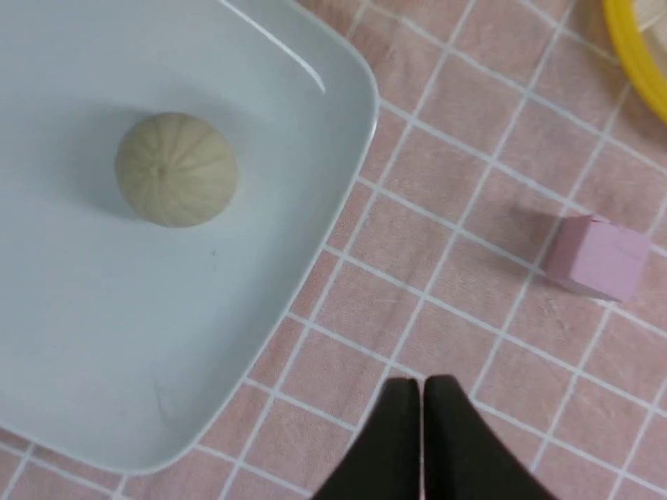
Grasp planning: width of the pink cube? ~0.047 m
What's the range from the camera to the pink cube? ~0.307 m
